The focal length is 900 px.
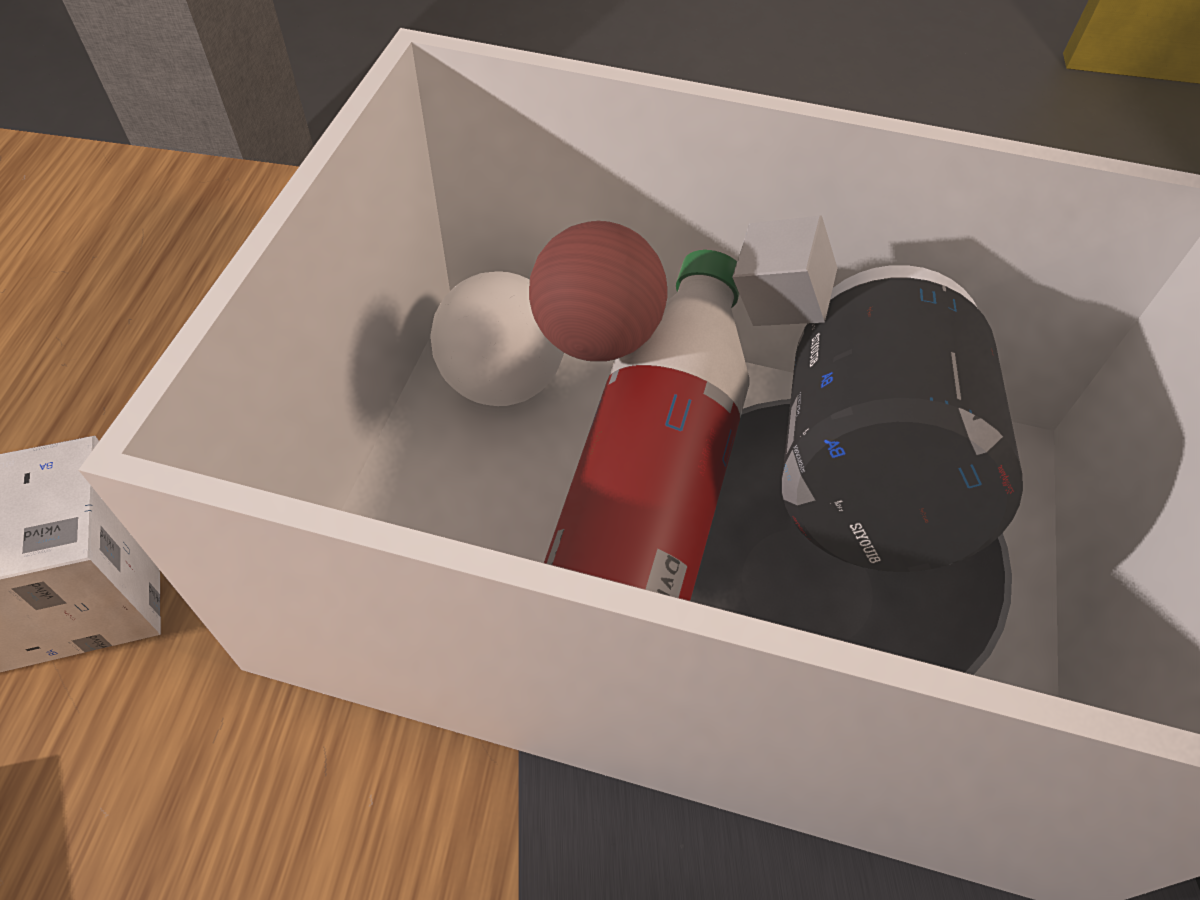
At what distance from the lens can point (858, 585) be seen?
448 millimetres

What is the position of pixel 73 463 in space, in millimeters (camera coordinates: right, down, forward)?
(-229, 6, 394)

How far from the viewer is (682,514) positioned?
0.353 m

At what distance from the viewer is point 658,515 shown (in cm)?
34.8

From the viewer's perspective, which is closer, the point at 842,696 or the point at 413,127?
the point at 842,696

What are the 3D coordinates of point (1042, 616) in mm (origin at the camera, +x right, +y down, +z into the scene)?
(218, 82, 445)

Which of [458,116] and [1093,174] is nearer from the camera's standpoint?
[1093,174]

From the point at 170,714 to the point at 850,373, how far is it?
333 millimetres

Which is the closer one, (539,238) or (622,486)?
(622,486)

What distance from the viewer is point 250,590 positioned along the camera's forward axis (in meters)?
0.330

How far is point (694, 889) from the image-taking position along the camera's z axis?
37.4 centimetres

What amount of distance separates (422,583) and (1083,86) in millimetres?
2242

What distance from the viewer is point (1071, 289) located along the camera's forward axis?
16.98 inches

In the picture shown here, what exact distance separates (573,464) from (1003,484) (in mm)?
229

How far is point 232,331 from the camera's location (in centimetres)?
33.1

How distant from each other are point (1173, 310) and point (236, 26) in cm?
132.6

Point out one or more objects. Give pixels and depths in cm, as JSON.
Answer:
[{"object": "ball", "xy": [598, 291], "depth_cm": 34.4}, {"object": "jar", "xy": [900, 426], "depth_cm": 31.9}]

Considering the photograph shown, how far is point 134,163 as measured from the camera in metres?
0.627
